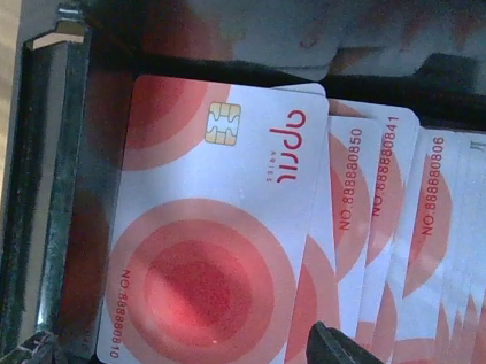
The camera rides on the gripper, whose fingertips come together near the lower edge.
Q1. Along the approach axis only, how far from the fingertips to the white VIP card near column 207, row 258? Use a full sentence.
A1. Projected onto the approach axis, the distance from the fingertips to the white VIP card near column 207, row 258 comes to 31 millimetres.

